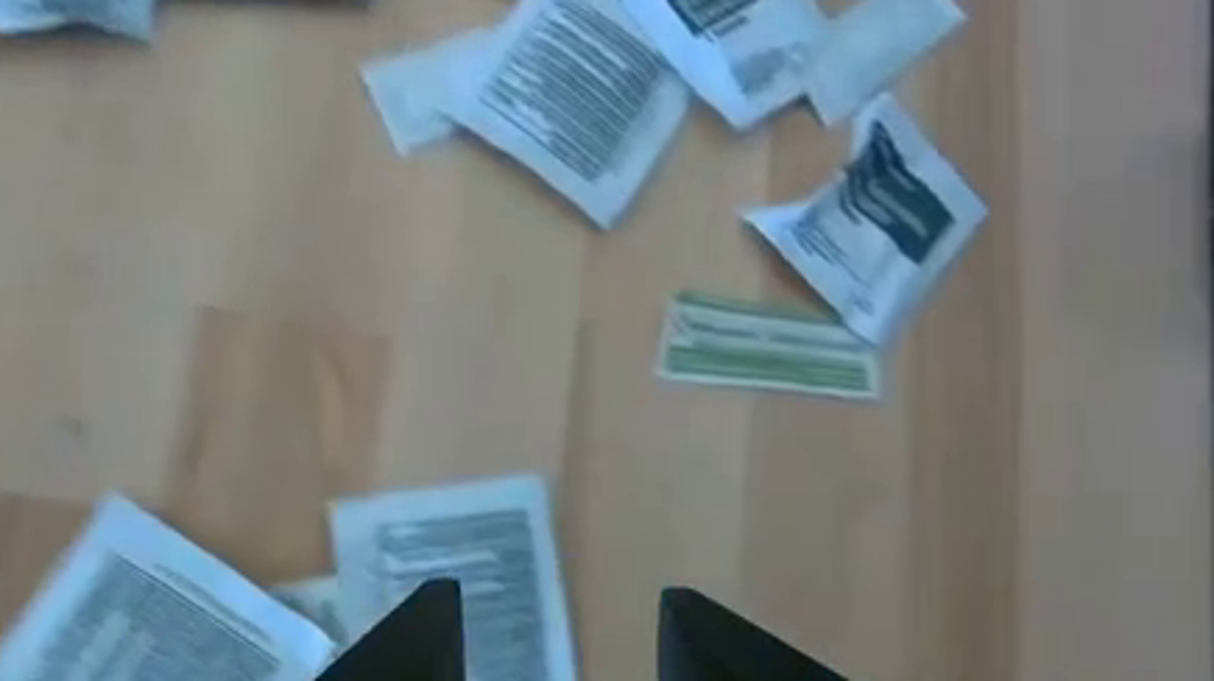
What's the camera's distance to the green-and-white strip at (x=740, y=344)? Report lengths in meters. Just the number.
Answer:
0.225
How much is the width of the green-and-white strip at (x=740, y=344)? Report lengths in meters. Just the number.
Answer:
0.021
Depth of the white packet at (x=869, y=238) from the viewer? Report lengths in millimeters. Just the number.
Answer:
235
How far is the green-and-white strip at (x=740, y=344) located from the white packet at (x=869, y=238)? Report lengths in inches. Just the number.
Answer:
1.9
